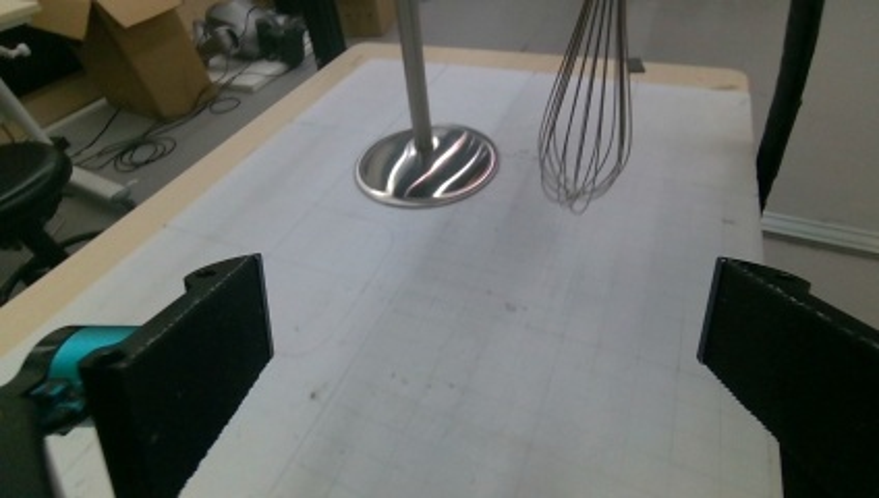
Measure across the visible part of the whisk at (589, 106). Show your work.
Real size ≈ 9.5 cm
Opposite edges: (548, 106), (631, 106)
Apparent size = 631 − 548 = 83 px
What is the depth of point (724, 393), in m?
0.265
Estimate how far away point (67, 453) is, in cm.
27.7
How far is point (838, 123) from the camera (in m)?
1.461
